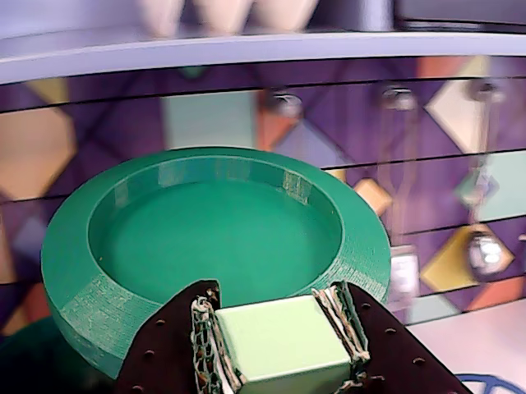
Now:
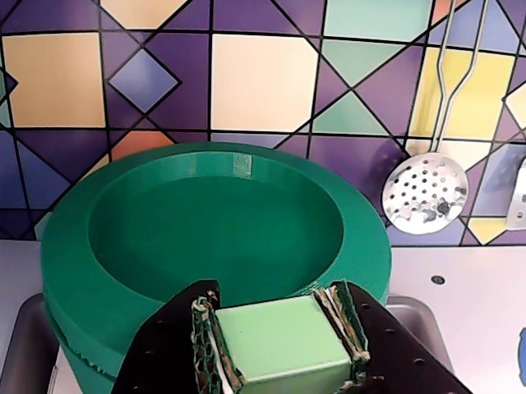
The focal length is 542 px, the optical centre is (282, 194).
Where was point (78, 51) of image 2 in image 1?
out of view
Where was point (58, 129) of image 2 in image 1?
out of view
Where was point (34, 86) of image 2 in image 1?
out of view
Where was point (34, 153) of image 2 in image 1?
out of view
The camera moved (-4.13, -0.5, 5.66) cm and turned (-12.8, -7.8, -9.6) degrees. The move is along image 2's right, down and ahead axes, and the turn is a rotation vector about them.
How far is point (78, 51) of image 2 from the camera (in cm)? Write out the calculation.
Match in image 1: out of view, so can't triangulate
Depth by eye ≈ 27.4 cm
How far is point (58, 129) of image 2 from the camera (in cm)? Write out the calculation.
Match in image 1: out of view, so can't triangulate
Depth by eye ≈ 29.5 cm
